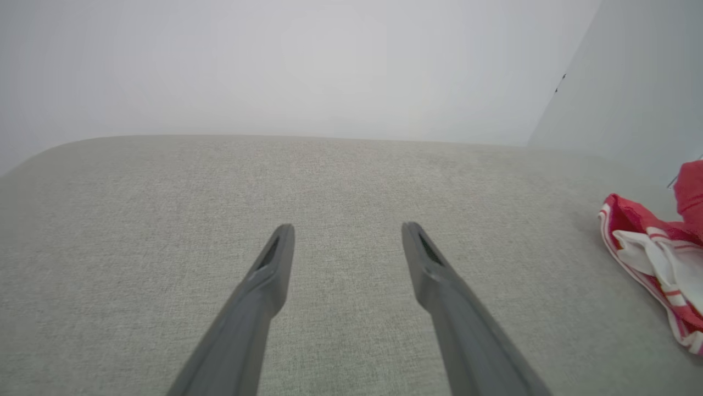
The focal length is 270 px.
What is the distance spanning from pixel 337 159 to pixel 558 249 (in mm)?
273

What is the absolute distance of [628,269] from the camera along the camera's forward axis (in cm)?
26.2

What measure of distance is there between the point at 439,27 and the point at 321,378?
2.014 feet

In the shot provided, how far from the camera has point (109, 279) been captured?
19.6 centimetres

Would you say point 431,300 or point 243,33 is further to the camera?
point 243,33

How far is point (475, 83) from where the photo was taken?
63.5 cm

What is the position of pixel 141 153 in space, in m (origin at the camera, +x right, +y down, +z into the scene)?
(-0.273, -0.047, 0.350)

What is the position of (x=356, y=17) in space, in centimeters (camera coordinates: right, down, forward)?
(1.1, -31.7, 49.9)

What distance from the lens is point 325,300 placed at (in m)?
0.20

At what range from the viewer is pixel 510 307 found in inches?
8.50

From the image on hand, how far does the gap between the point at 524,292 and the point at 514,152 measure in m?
0.33

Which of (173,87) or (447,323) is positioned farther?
(173,87)

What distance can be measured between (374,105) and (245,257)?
48.1cm

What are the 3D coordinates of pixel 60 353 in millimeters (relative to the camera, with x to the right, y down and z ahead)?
(-178, 101, 154)

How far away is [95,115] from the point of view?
1.642 feet

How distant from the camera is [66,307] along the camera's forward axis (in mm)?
177

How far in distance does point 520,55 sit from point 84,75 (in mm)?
889

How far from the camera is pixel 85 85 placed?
47.0 cm

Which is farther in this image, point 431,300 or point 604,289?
point 604,289

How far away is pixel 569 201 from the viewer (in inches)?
13.85

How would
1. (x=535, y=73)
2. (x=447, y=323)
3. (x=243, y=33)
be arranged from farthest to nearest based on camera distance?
(x=535, y=73) > (x=243, y=33) > (x=447, y=323)

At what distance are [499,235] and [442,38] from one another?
45.7cm

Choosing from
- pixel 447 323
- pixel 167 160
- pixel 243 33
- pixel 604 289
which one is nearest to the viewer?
pixel 447 323
